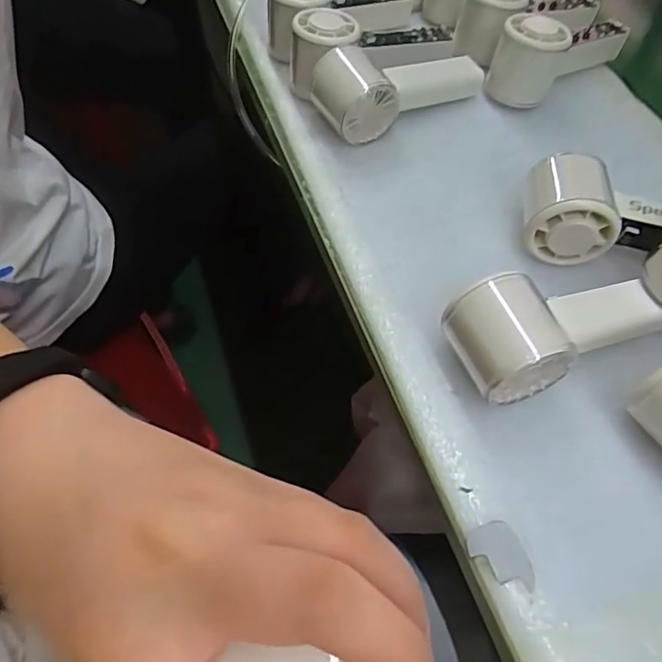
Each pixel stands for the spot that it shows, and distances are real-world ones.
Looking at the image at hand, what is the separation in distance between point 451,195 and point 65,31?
105.0 cm

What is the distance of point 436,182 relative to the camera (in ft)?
1.415

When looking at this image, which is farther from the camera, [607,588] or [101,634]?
[607,588]

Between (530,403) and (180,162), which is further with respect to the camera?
(180,162)

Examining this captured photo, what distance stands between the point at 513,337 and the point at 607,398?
0.083 metres

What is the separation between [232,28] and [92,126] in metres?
0.658

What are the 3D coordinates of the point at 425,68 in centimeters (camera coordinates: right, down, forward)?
(8.3, -23.0, 46.4)

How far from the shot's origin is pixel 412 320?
0.350 metres

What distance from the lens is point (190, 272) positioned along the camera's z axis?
1300mm

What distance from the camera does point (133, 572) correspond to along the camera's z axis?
12.7cm

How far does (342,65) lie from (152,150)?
2.480 feet

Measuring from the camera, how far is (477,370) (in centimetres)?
29.4

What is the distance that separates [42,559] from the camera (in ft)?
0.458

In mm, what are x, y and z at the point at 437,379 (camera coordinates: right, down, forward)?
(65, 29, 328)

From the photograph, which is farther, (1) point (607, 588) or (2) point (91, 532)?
(1) point (607, 588)

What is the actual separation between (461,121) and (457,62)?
51 millimetres

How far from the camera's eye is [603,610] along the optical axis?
257 mm

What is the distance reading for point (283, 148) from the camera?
452mm

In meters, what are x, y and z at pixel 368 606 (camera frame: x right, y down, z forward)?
(0.008, 0.057, 0.112)

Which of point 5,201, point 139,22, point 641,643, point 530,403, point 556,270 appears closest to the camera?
point 641,643

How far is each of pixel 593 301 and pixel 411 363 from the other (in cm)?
11.5

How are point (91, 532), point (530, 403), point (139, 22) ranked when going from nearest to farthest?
point (91, 532), point (530, 403), point (139, 22)

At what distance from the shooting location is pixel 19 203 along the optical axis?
0.468 metres
